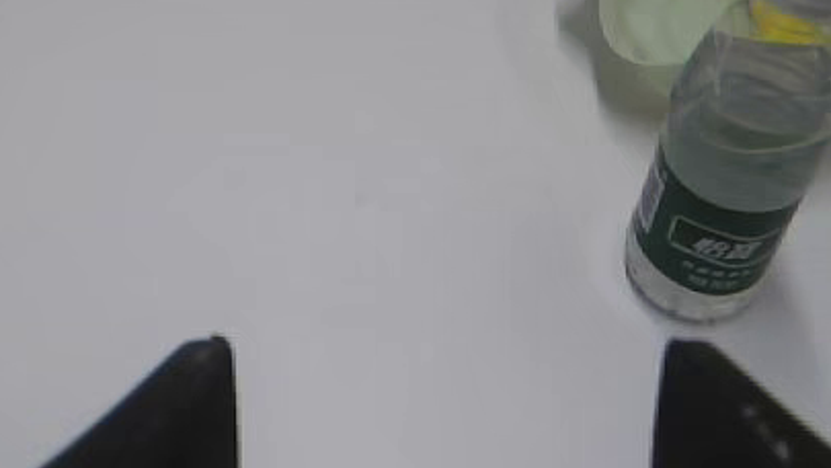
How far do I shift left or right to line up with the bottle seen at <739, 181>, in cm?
right 10.5

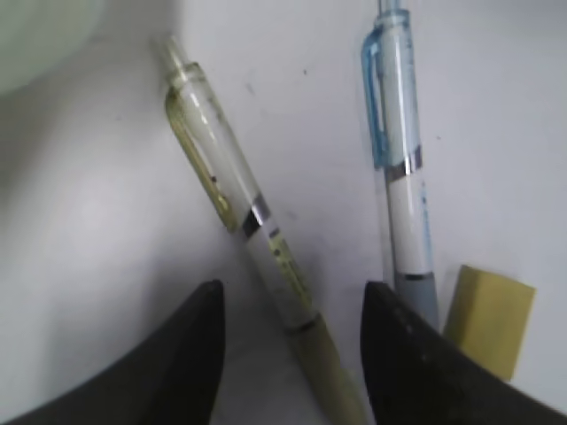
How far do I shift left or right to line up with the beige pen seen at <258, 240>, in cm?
left 1.1

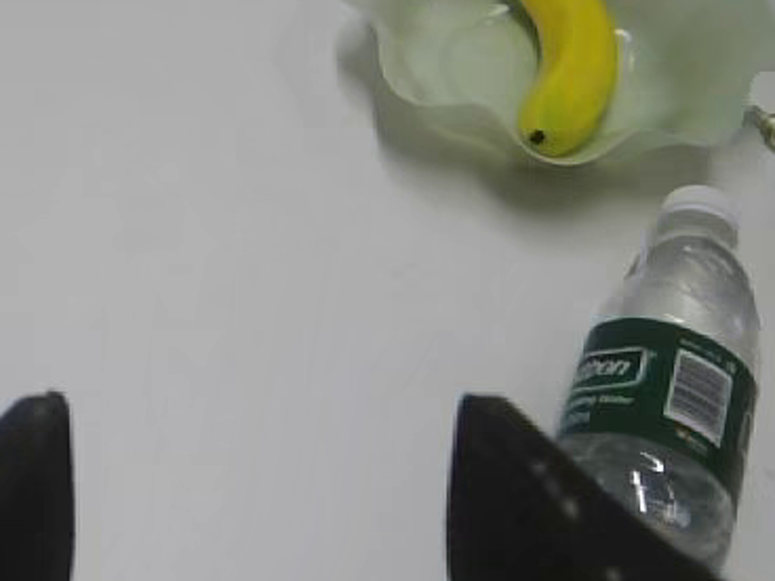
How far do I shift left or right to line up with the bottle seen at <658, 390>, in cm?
right 13.9

